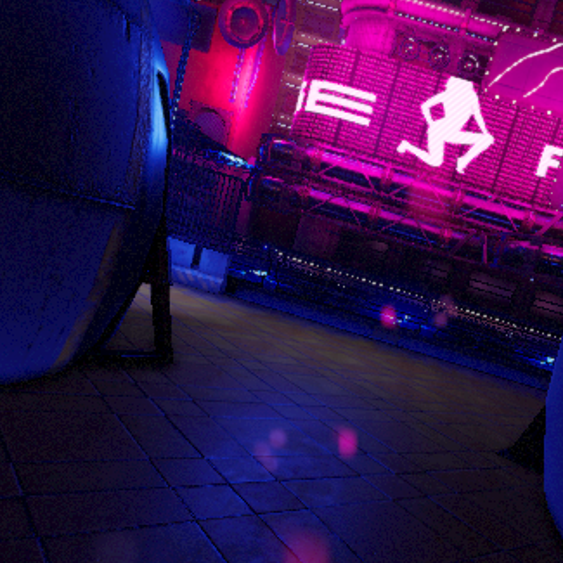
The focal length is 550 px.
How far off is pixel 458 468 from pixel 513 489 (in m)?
0.62

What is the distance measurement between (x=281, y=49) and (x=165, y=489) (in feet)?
175

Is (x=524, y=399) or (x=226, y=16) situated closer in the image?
(x=524, y=399)

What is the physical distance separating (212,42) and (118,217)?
50.8m

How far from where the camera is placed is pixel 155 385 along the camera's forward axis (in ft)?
19.7

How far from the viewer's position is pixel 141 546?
10.1 ft

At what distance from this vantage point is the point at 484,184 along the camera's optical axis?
38.1 meters

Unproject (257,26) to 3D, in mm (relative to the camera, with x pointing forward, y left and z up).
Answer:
(50044, 1412, 20169)

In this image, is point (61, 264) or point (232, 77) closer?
point (61, 264)

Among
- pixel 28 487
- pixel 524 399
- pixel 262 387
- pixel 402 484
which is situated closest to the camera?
pixel 28 487

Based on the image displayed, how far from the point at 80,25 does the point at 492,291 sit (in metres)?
39.3

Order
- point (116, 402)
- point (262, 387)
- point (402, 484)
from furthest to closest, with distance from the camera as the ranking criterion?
1. point (262, 387)
2. point (116, 402)
3. point (402, 484)

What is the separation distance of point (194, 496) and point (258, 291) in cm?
1442

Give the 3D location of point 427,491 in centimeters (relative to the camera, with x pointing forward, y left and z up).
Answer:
(474, -134, -193)

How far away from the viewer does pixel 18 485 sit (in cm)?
348

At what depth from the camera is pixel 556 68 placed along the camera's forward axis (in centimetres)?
3680

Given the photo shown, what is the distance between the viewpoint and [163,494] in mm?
3715

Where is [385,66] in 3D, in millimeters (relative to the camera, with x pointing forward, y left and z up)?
(39716, -7354, 14207)

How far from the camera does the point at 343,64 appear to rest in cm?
4046

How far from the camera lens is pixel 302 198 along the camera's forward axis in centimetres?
3937

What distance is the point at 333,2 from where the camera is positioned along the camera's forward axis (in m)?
70.2

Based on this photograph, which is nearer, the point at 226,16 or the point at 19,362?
the point at 19,362

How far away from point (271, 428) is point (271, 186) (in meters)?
36.1
